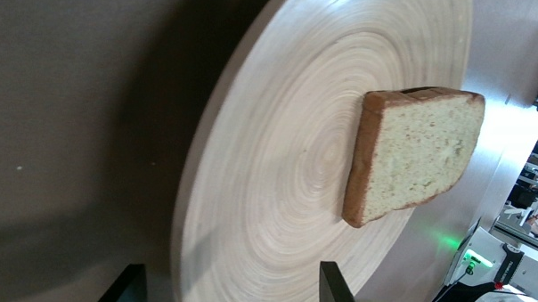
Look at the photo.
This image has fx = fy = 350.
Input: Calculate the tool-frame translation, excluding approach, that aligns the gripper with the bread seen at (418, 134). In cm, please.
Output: The gripper should go 14.3 cm right and 5.9 cm up.
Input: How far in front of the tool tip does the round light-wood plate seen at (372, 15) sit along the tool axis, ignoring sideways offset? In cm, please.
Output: Around 5.8 cm forward.
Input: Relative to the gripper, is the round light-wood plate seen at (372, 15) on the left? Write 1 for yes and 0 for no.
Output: 0
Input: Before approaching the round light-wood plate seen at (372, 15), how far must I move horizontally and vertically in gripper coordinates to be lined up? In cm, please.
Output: It's 8.2 cm right and 13.6 cm up.
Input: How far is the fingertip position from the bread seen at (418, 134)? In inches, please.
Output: 7.8 in in a straight line.
